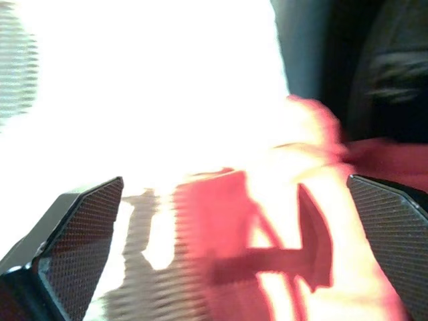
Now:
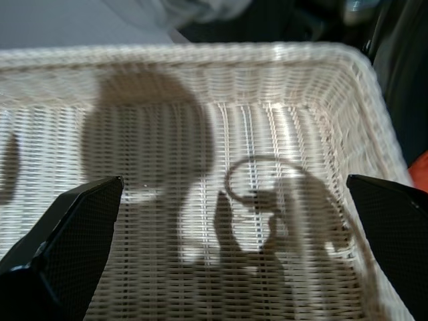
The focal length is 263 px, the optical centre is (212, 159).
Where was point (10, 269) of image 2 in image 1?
on the gripper
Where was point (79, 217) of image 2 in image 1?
on the gripper
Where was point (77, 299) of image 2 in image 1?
on the gripper
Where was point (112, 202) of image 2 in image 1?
on the gripper
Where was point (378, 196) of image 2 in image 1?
on the gripper
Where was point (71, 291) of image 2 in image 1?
on the gripper
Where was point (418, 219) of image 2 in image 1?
on the gripper
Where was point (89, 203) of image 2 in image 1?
on the gripper
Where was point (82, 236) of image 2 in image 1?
on the gripper
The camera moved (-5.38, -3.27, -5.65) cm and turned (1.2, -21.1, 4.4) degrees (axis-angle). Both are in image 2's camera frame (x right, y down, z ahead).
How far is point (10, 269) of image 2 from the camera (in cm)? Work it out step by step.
In image 1: it moves with the camera, so can't triangulate
Depth by eye ≈ 5.3 cm
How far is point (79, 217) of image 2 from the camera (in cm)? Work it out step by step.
In image 1: it moves with the camera, so can't triangulate
Depth by eye ≈ 7.3 cm
